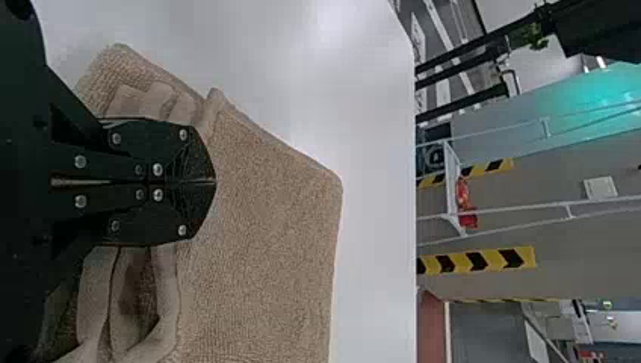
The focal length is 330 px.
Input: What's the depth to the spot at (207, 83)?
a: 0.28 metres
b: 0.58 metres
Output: a
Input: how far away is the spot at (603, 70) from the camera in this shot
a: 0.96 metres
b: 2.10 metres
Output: b
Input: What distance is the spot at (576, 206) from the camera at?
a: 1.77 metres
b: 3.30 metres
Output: a
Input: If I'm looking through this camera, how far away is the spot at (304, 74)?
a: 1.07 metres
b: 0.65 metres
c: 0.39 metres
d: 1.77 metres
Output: c
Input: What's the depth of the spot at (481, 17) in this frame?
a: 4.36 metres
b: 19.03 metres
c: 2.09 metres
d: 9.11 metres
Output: d
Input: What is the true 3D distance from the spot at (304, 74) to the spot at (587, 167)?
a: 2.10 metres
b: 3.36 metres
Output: a
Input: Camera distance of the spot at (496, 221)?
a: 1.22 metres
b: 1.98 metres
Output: b
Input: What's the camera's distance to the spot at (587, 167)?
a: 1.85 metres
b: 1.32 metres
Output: a
